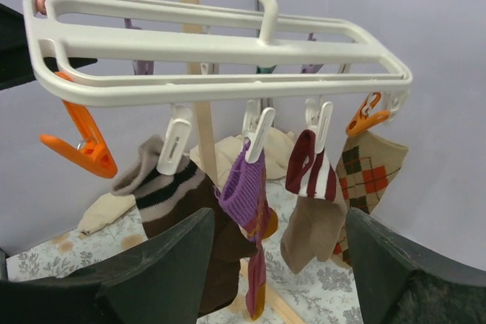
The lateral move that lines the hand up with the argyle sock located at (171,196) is 0.09m left.
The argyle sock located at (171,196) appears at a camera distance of 0.26m.
